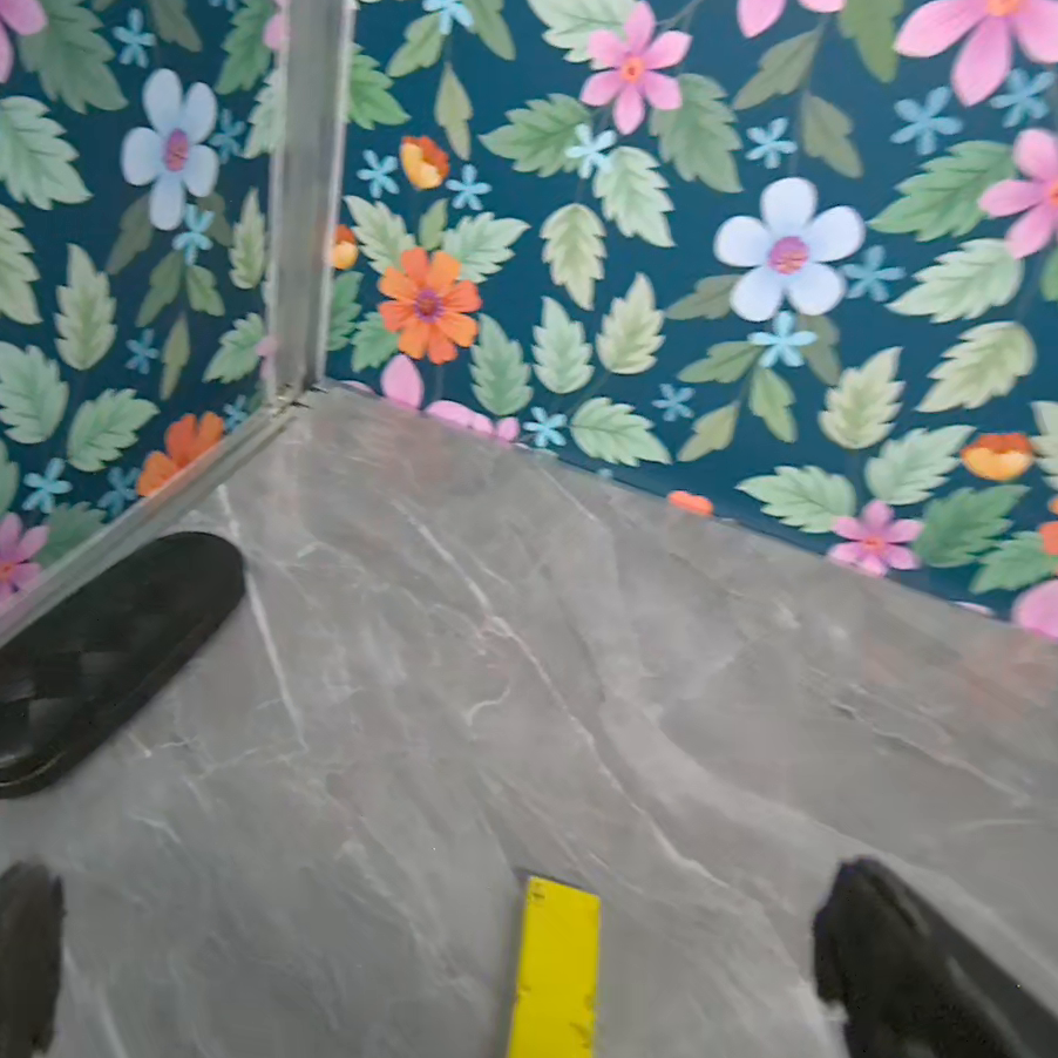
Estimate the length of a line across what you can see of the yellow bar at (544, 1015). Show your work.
True span ≈ 3.0 cm
Endpoints: (512, 1014), (596, 1017)
Span in the image = √((596 − 512)² + (1017 − 1014)²) = 84 px
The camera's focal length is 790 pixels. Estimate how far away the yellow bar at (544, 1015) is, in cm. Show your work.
Distance = focal length × true span ÷ span in the image = 790 × 3.0 ÷ 84 = 28.2 cm
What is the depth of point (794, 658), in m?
0.471
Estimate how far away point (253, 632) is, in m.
0.414
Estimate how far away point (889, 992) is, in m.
0.082
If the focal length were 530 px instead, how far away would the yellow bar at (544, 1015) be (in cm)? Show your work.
Distance = focal length × true span ÷ span in the image = 530 × 3.0 ÷ 84 = 18.9 cm
